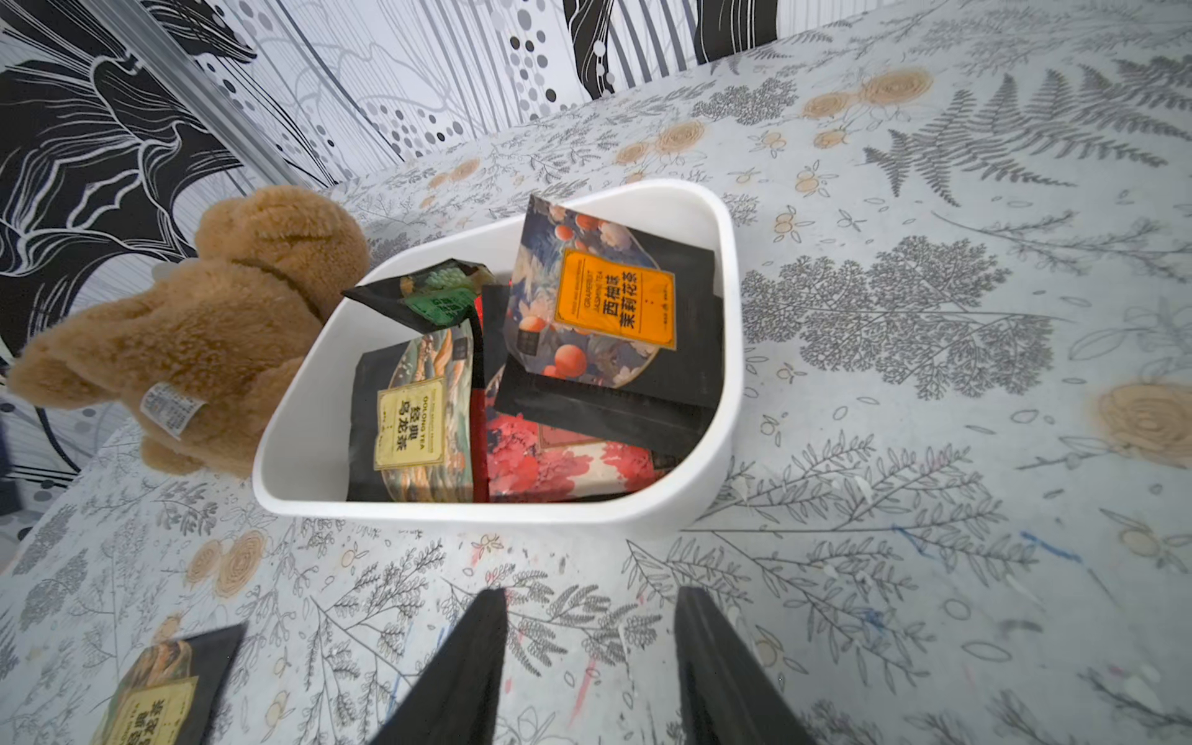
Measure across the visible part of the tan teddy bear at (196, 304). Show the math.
Real size ~ 16.5 cm
Opposite edges: (133, 414), (264, 189)
Size in pixels = sqrt((264 - 133)**2 + (414 - 189)**2) = 260 px
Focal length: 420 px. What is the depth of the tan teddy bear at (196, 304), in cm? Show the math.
Depth = focal length * real size / size in pixels = 420 * 16.5 / 260 = 26.7 cm
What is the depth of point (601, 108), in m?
0.428
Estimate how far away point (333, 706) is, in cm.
19.6
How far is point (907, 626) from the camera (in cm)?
13.7
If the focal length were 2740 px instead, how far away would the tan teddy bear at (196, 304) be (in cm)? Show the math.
Depth = focal length * real size / size in pixels = 2740 * 16.5 / 260 = 173.9 cm
